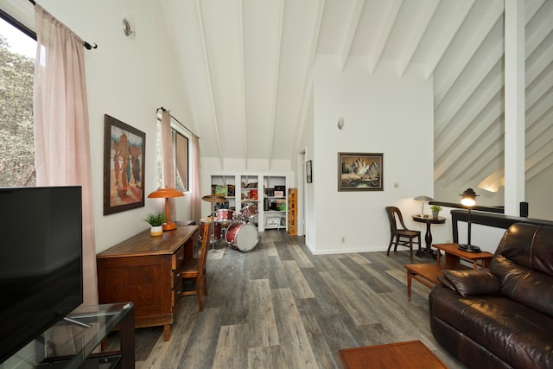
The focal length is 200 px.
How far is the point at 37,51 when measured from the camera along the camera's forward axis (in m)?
1.31

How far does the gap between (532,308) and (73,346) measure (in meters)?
2.94

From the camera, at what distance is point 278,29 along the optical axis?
3.38 metres

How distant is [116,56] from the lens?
7.01 feet

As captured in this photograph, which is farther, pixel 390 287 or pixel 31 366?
pixel 390 287

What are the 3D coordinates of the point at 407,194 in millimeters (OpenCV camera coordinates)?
(2726, 198, 4258)

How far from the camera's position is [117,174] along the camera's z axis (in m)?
2.16

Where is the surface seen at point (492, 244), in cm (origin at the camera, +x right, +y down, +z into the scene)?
(277, 78, 262)

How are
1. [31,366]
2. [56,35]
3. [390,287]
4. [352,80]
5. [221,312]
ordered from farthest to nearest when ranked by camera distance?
[352,80], [390,287], [221,312], [56,35], [31,366]

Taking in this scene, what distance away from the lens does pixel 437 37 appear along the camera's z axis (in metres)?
3.69

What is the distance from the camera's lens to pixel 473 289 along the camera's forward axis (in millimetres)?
1655

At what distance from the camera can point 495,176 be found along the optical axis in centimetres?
546

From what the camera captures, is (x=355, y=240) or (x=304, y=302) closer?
(x=304, y=302)

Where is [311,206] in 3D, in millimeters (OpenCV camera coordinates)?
(752, 483, 4395)

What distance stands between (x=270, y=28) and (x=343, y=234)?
4017 millimetres

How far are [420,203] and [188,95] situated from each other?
538cm

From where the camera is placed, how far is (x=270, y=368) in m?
1.55

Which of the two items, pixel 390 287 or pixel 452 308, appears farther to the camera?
pixel 390 287

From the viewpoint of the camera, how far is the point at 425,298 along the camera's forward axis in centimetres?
247

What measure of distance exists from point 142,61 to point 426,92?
5.11 m

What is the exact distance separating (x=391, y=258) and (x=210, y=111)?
486 centimetres

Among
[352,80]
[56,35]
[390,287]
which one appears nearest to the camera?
[56,35]

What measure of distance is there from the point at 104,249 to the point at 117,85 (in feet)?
5.46
